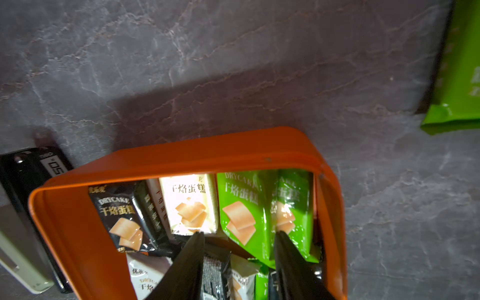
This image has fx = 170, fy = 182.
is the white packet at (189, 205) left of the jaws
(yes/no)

yes

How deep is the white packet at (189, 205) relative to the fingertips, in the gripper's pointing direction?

0.039 m

